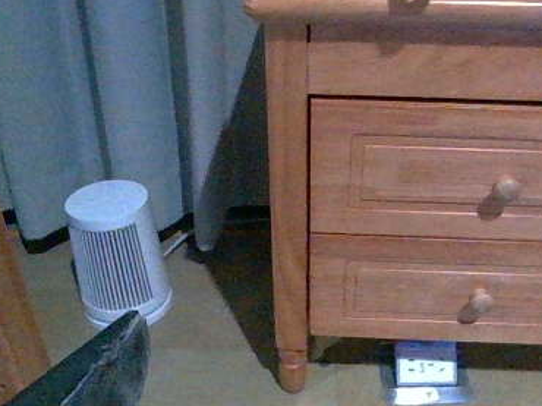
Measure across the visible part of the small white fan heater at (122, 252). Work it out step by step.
Real size ≈ 11.4 cm
Edges: (75, 262), (159, 246)
Size in the image = √((159 - 75)² + (262 - 246)²) = 86 px
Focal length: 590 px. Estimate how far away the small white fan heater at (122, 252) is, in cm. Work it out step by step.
Distance from the camera = focal length × real size / size in the image = 590 × 11.4 / 86 = 78.2 cm
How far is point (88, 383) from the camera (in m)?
0.08
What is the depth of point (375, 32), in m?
0.49
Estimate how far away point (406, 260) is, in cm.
61.7
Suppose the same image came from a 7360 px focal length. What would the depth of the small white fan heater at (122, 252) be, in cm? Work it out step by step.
Distance from the camera = focal length × real size / size in the image = 7360 × 11.4 / 86 = 975.6 cm
